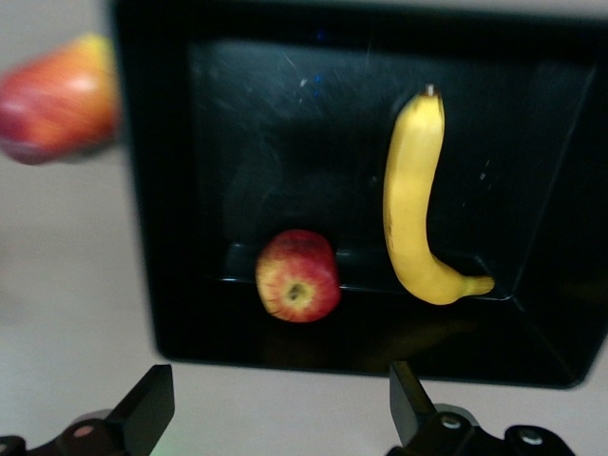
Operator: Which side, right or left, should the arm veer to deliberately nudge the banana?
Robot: right
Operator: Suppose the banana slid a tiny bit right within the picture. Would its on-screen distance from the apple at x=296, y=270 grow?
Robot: yes
